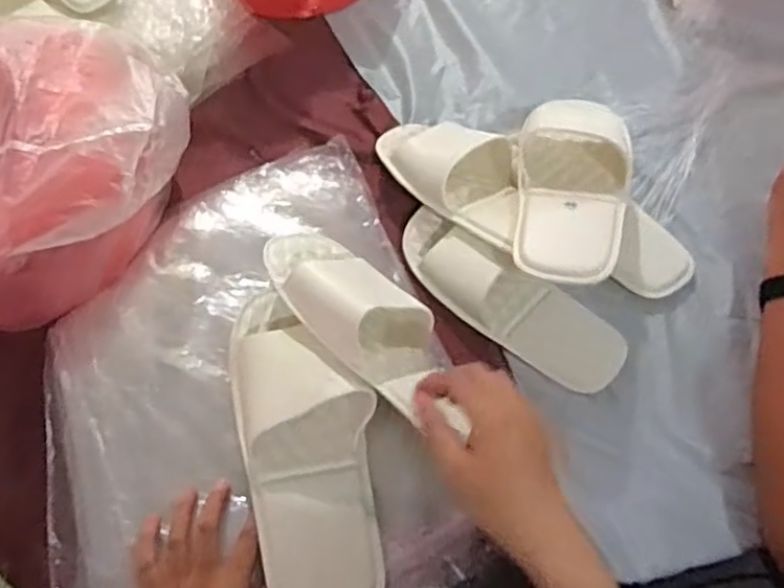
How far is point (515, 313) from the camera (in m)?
0.597
